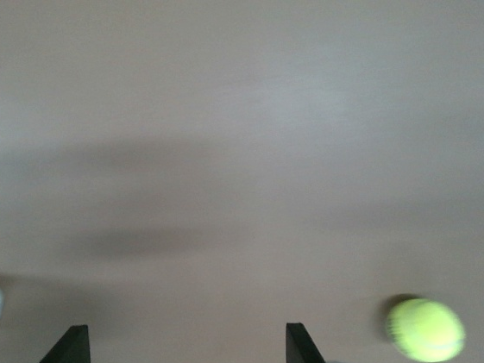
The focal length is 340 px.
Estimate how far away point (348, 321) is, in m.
0.41
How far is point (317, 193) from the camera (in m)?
0.38
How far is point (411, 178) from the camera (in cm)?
37.5
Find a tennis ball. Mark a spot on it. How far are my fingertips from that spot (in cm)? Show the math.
Where the fingertips would meet: pixel (188, 329), depth ≈ 16.4 cm
Tennis ball: pixel (425, 329), depth ≈ 35.9 cm
Forward = object depth - fingertip depth = 35.9 - 16.4 = 19.5 cm
Right of the fingertips ≈ 24.5 cm
Down from the fingertips ≈ 7.2 cm
Total distance = √(forward² + right² + down²) = √(19.5² + 24.5² + 7.2²) = 32.1 cm
